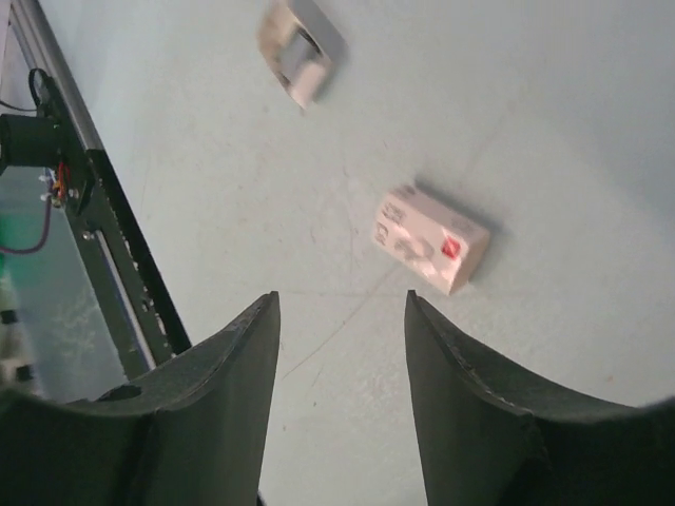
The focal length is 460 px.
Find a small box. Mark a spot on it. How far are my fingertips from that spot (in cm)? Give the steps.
Where the fingertips would meet: at (340, 304), depth ≈ 14.9 cm
Small box: at (424, 232), depth ≈ 22.1 cm
Ahead = object depth - fingertip depth = 22.1 - 14.9 = 7.2 cm
Right of the fingertips ≈ 4.0 cm
Down from the fingertips ≈ -2.7 cm
Total distance = sqrt(ahead^2 + right^2 + down^2) = sqrt(7.2^2 + 4.0^2 + (-2.7)^2) = 8.7 cm
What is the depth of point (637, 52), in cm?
17.2
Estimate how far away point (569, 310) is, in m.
0.20
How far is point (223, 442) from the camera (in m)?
0.08
